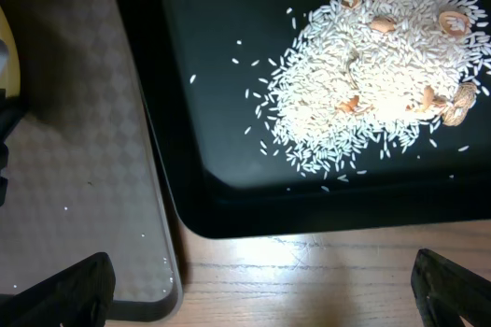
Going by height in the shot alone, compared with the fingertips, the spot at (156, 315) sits lower.
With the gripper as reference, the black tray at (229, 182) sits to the left.
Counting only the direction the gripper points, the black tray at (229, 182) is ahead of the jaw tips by 14 cm.
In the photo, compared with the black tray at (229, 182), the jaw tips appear lower.
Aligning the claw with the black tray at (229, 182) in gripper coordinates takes 2 cm left and 4 cm down.
